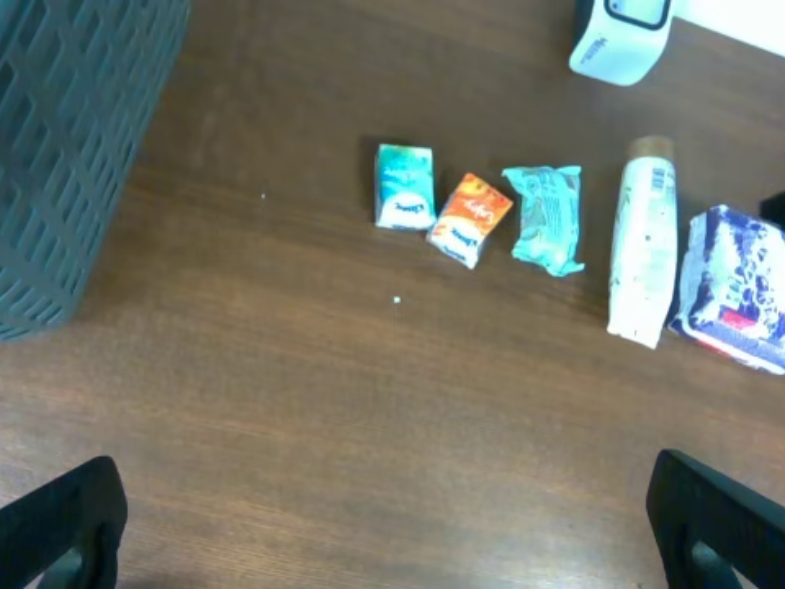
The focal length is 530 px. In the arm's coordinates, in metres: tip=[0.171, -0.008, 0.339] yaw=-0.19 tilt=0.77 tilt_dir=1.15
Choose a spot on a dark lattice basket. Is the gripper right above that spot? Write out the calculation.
Dark lattice basket: at (17, 82)
Spot straight below the gripper: (292, 458)
Offset right in the image ≈ -0.138 m
Offset up in the image ≈ 0.158 m
Image right, in the arm's axes = (cos(yaw), sin(yaw)) = (cos(-0.19), sin(-0.19)) = (0.982, -0.189)
Image up, in the arm's axes = (-sin(yaw), cos(yaw)) = (0.189, 0.982)
Move = offset right × image right + offset up × image up = -0.138 × (0.982, -0.189) + 0.158 × (0.189, 0.982) = (-0.106, 0.181) m
New position = tip + move = (0.171, -0.008) + (-0.106, 0.181) = (0.065, 0.173) m
Length of the move = √((-0.106)² + 0.181²) = 0.210 m
Lined up (within 0.02 m)? 0.210 ≥ 0.02, so no
